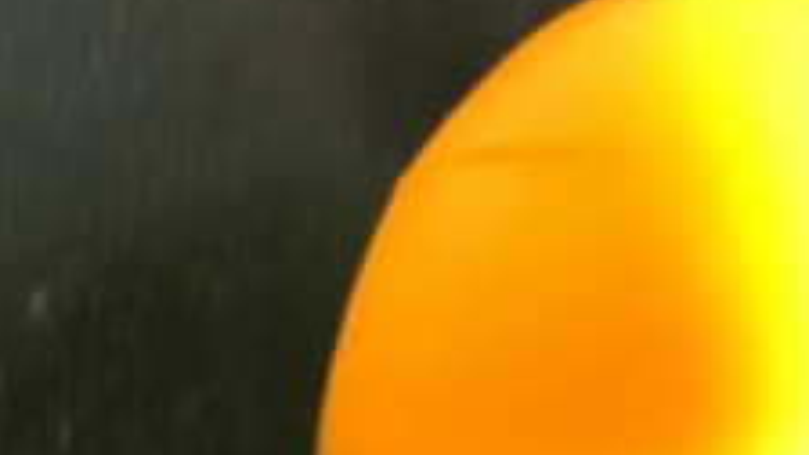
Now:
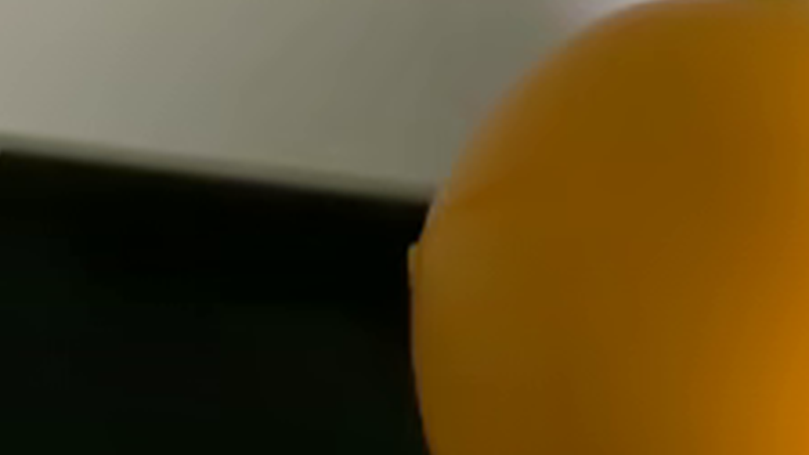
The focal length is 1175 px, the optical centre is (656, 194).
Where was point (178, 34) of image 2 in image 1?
out of view
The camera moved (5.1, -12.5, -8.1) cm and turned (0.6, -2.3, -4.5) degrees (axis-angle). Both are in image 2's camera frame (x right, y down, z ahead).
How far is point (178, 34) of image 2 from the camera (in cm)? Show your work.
In image 1: out of view, so can't triangulate
Estimated depth ≈ 25.9 cm
